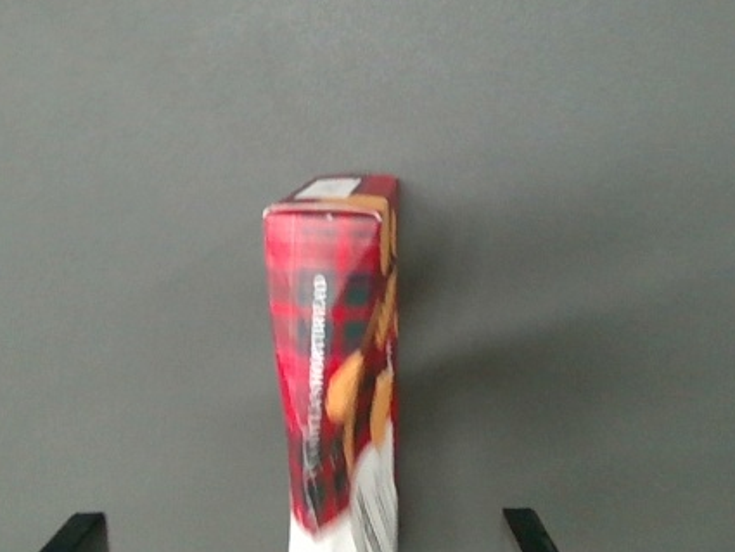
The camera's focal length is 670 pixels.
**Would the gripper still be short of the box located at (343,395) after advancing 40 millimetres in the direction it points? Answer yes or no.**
Yes

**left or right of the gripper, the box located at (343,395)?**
right

